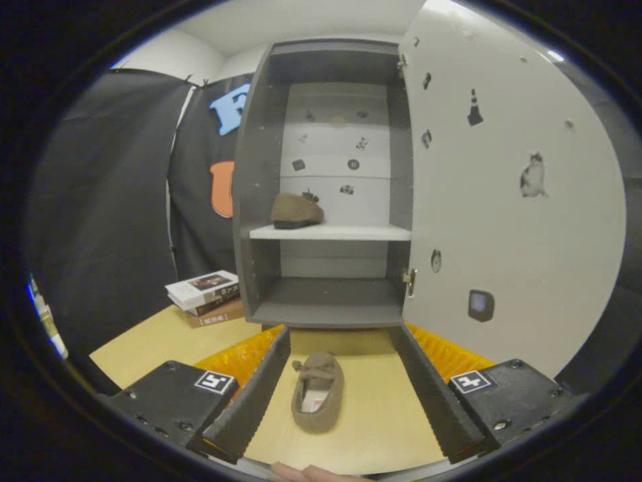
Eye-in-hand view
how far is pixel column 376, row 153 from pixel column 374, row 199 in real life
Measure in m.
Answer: 0.18 m
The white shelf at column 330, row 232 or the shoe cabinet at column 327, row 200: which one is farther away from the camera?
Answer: the shoe cabinet
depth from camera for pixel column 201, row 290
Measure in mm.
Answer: 603 mm
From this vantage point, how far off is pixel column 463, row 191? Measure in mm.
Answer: 223 mm
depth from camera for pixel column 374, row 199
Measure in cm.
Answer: 65 cm
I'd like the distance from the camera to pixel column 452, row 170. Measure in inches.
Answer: 9 in
